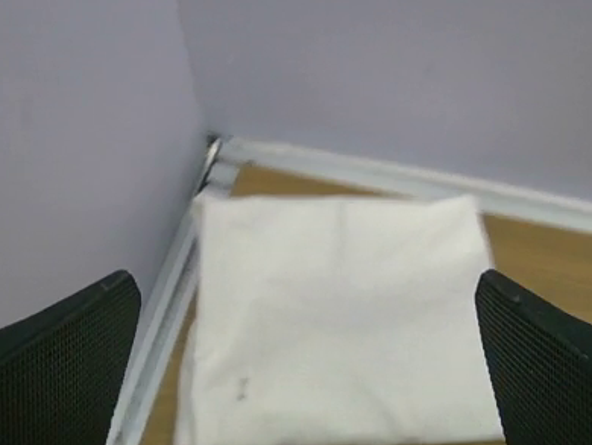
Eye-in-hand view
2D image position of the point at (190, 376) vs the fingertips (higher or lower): lower
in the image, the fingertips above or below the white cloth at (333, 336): above
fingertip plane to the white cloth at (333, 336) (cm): 15.1
